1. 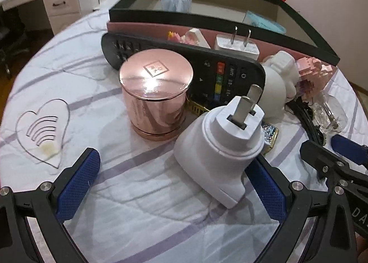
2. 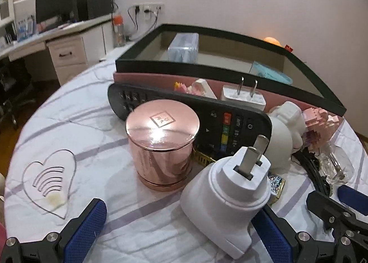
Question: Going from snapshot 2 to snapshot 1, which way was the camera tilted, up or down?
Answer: down

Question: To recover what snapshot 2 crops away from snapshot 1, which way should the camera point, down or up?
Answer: down

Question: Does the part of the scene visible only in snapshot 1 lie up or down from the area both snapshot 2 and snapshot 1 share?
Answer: down

